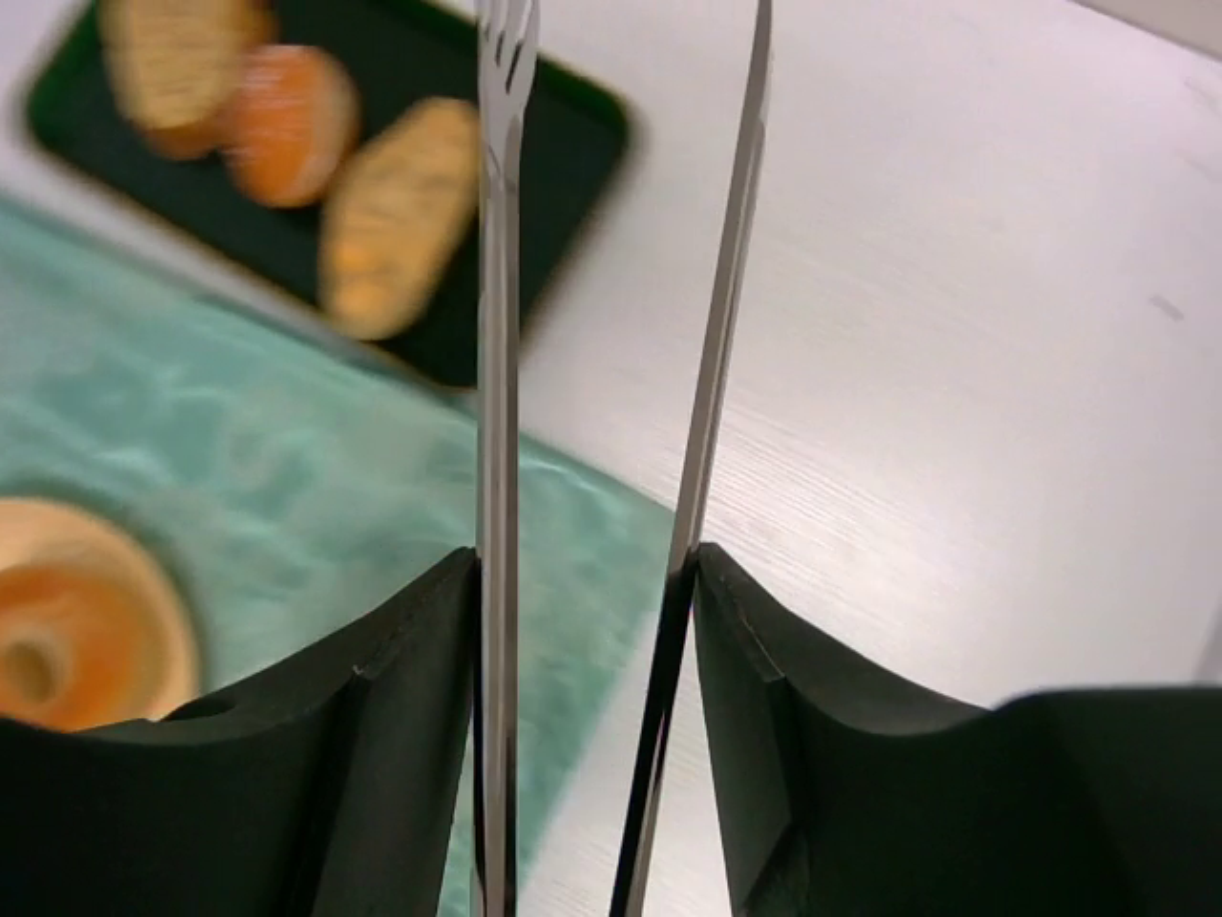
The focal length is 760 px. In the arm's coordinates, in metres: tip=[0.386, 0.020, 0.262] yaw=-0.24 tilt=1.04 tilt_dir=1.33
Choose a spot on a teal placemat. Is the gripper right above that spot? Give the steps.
Teal placemat: pixel (294, 482)
Spot straight below the gripper: (610, 580)
Gap right in the picture ≈ -0.163 m
Gap up in the picture ≈ 0.052 m
Picture right, in the arm's axes = (cos(yaw), sin(yaw)) = (cos(-0.24), sin(-0.24)) = (0.971, -0.238)
Picture up, in the arm's axes = (-sin(yaw), cos(yaw)) = (0.238, 0.971)
Move = gap right · picture right + gap up · picture up = -0.163 · (0.971, -0.238) + 0.052 · (0.238, 0.971) = (-0.146, 0.089) m
New position = tip + move = (0.386, 0.020) + (-0.146, 0.089) = (0.240, 0.109) m
Distance to move = √((-0.146)² + 0.089²) = 0.171 m
Lined up (within 0.02 m)? 0.171 ≥ 0.02, so no
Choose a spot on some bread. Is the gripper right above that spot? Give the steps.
Bread: pixel (405, 195)
Spot straight below the gripper: (610, 580)
Gap right in the picture ≈ -0.095 m
Gap up in the picture ≈ 0.181 m
Picture right, in the arm's axes = (cos(yaw), sin(yaw)) = (cos(-0.24), sin(-0.24)) = (0.971, -0.238)
Picture up, in the arm's axes = (-sin(yaw), cos(yaw)) = (0.238, 0.971)
Move = gap right · picture right + gap up · picture up = -0.095 · (0.971, -0.238) + 0.181 · (0.238, 0.971) = (-0.049, 0.198) m
New position = tip + move = (0.386, 0.020) + (-0.049, 0.198) = (0.337, 0.218) m
Distance to move = √((-0.049)² + 0.198²) = 0.204 m
Lined up (within 0.02 m)? 0.204 ≥ 0.02, so no
